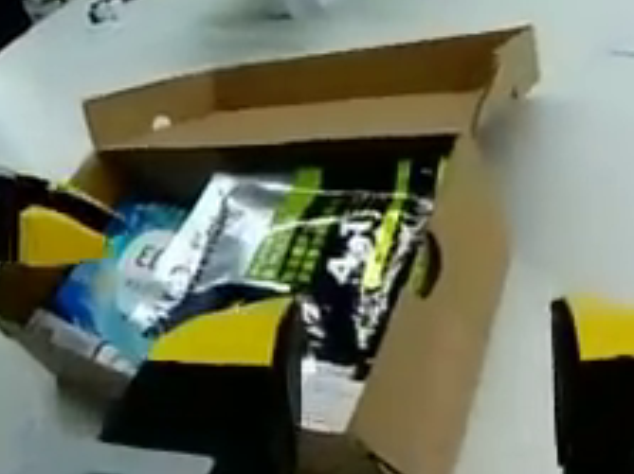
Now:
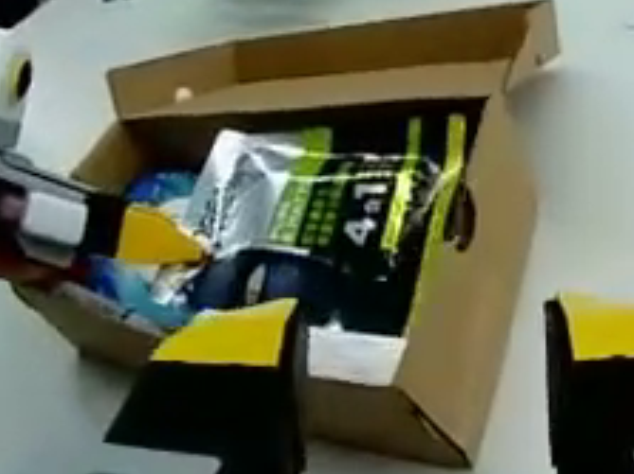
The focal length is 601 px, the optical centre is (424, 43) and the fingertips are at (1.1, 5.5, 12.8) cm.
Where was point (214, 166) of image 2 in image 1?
[205, 200]
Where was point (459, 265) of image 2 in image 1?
[422, 312]
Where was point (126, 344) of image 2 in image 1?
[100, 377]
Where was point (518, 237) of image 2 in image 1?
[489, 279]
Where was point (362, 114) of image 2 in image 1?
[335, 150]
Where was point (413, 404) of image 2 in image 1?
[371, 452]
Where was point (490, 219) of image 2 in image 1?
[456, 264]
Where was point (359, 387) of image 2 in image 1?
[316, 433]
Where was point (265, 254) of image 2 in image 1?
[245, 289]
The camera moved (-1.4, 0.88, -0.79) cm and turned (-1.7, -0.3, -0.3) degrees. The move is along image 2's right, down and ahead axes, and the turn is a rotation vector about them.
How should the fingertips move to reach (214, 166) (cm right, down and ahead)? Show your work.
In image 1: (205, 200)
Lens distortion: too large to triangulate
Depth: about 33.1 cm
Right of the camera: about -12.3 cm
Down from the camera: about 7.2 cm
From the fingertips = (right, down, depth) - fingertips = (-12.3, 7.2, 33.1) - (1.1, 5.5, 12.8) = (-13.4, 1.7, 20.3) cm
Between the fingers? no
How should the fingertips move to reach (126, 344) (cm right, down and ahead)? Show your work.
In image 1: (100, 377)
Lens distortion: too large to triangulate
Depth: about 27.5 cm
Right of the camera: about -16.7 cm
Down from the camera: about 16.9 cm
From the fingertips = (right, down, depth) - fingertips = (-16.7, 16.9, 27.5) - (1.1, 5.5, 12.8) = (-17.8, 11.4, 14.7) cm
Between the fingers? no
